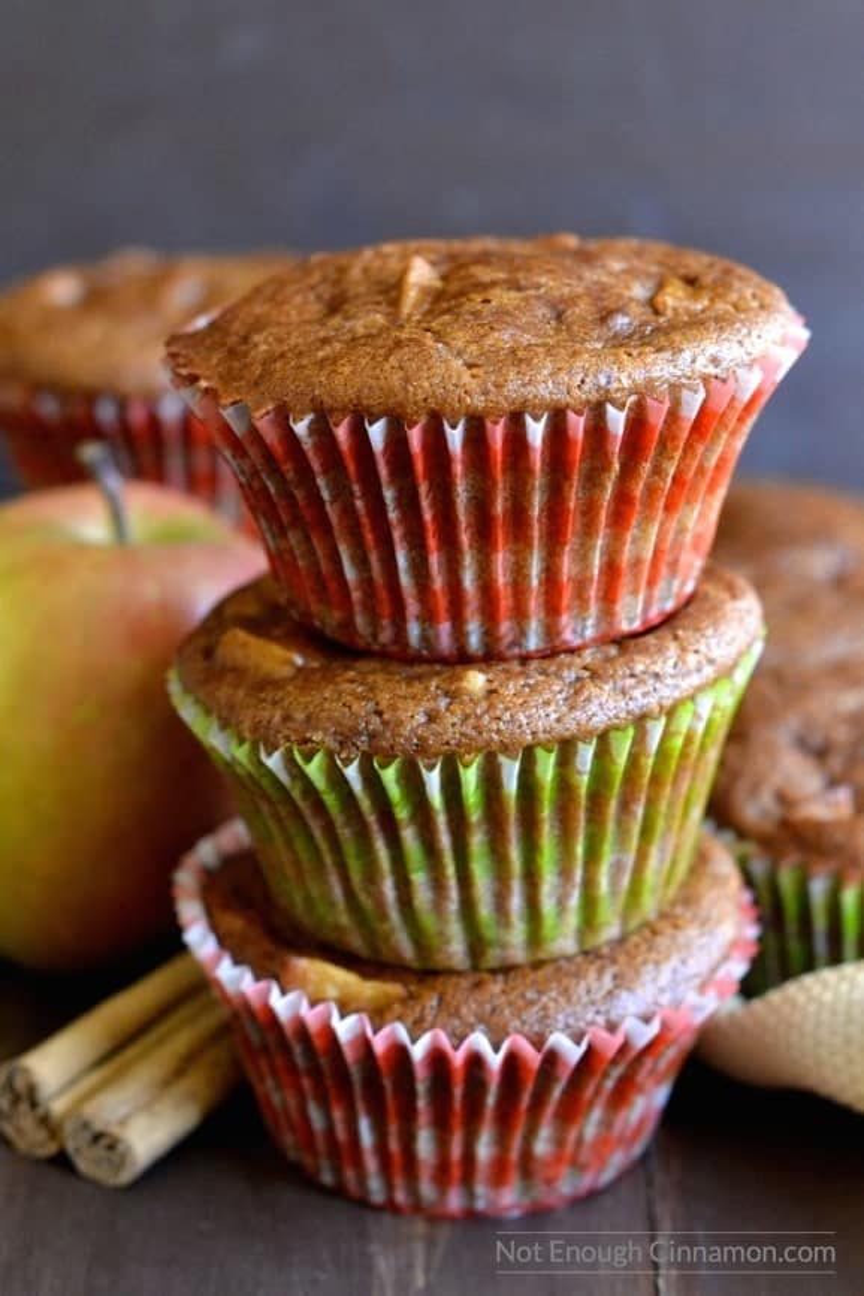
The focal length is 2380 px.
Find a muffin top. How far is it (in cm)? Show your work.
Position in the image: (482, 329)
Endpoints: (168, 352), (787, 307)
Size in pixels = √((787 - 168)² + (352 - 307)²) = 621 px
Actual size ≈ 6.9 cm
Distance from the camera = focal length × actual size / size in pixels = 2380 × 6.9 / 621 = 26.4 cm
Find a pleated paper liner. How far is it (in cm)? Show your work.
Position in the image: (495, 516)
Endpoints: (262, 534), (724, 494)
Size in pixels = √((724 - 262)² + (534 - 494)²) = 464 px
Actual size ≈ 5.2 cm
Distance from the camera = focal length × actual size / size in pixels = 2380 × 5.2 / 464 = 26.7 cm
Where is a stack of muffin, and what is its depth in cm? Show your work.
Position in the image: (476, 700)
Endpoints: (446, 1208), (505, 244)
Size in pixels = √((505 - 446)² + (1208 - 244)²) = 966 px
Actual size ≈ 11.1 cm
Distance from the camera = focal length × actual size / size in pixels = 2380 × 11.1 / 966 = 27.3 cm
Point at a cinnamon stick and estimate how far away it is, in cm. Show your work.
Position in the image: (153, 1097)
Endpoints: (79, 1171), (226, 1026)
Size in pixels = √((226 - 79)² + (1171 - 1026)²) = 206 px
Actual size ≈ 2.6 cm
Distance from the camera = focal length × actual size / size in pixels = 2380 × 2.6 / 206 = 30.0 cm
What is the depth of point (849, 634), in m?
0.350
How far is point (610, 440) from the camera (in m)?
0.259
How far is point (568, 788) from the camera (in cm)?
27.0
